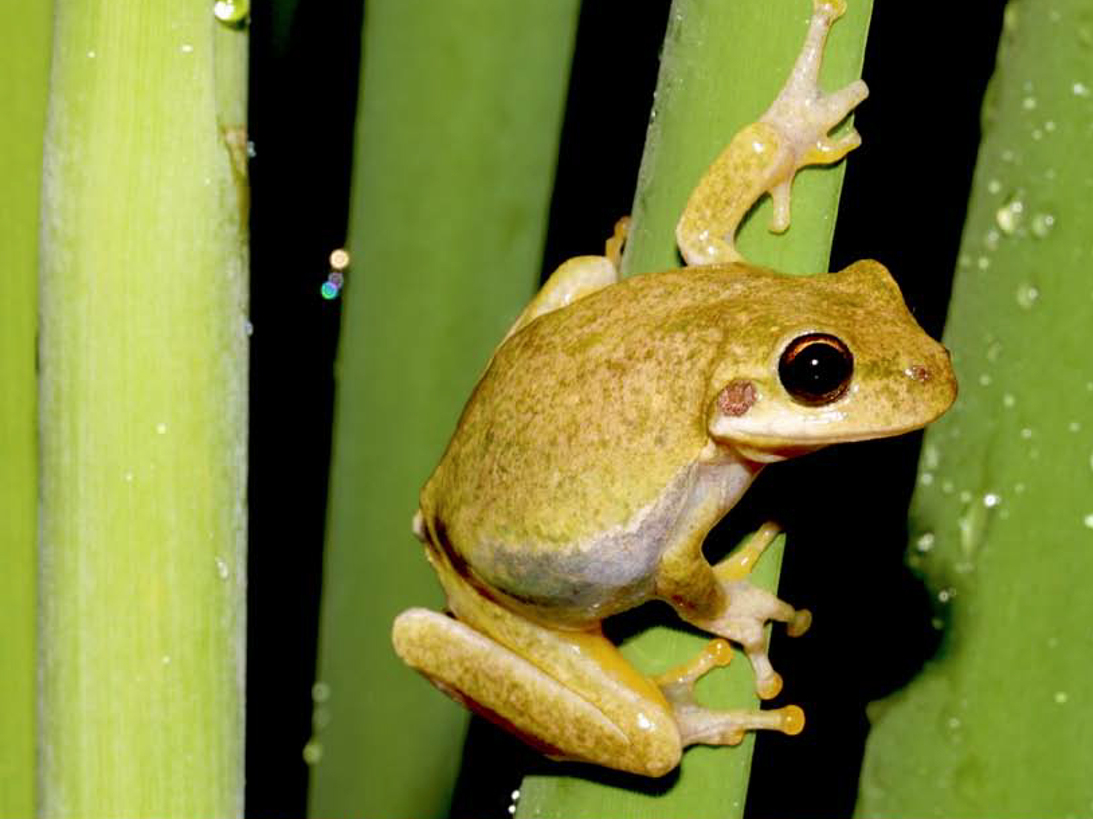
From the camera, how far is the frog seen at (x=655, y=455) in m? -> 0.135
